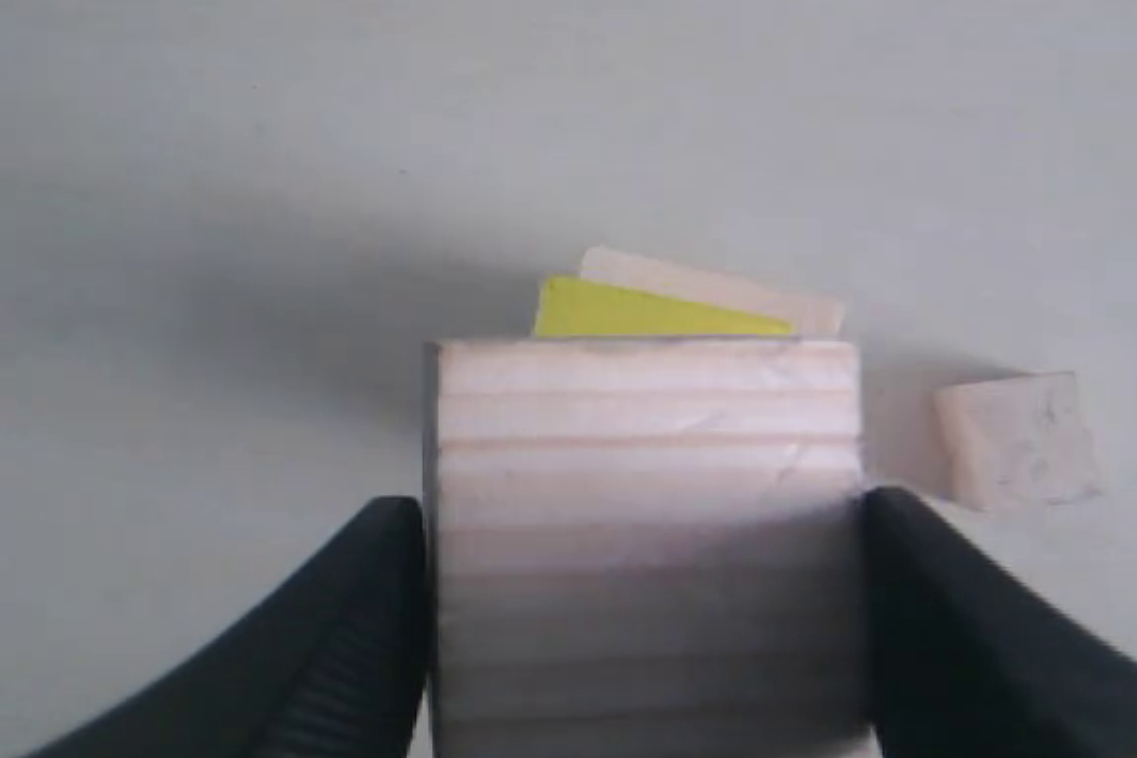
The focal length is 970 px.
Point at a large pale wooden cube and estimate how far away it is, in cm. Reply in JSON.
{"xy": [646, 549], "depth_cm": 10.8}
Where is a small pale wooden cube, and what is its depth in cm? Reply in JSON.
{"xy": [1015, 433], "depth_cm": 30.5}
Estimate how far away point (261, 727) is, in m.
0.07
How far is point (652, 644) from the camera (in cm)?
10.7
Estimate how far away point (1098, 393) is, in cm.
34.0
